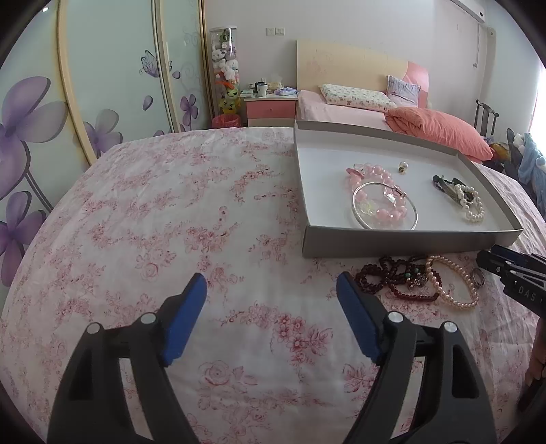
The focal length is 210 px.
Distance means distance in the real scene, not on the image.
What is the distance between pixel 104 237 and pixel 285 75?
6.997 ft

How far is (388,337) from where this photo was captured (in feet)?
0.206

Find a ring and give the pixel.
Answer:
(478, 277)

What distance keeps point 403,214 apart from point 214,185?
0.658ft

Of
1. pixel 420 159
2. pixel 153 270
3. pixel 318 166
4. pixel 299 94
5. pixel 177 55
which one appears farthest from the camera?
pixel 299 94

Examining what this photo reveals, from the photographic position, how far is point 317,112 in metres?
1.295

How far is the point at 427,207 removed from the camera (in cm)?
19.6

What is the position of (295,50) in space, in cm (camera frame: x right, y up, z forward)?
(21.9, 164.7, 149.2)

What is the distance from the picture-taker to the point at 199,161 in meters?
0.264

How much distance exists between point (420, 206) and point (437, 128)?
109.7cm

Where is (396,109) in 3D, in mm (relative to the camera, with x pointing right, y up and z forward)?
(856, 779, 1103)

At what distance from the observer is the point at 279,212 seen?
193 mm

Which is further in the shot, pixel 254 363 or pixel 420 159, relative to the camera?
pixel 420 159

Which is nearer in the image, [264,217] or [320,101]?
[264,217]

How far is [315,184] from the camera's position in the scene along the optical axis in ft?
0.721

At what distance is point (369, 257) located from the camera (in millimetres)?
154

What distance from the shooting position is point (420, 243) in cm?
13.7

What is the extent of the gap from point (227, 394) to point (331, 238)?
0.399 feet
